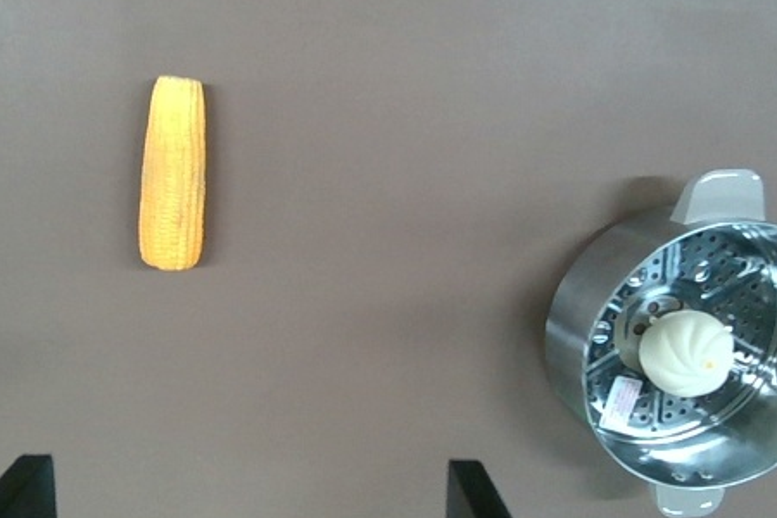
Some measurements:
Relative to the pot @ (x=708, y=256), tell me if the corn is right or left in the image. left
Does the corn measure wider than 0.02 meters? yes
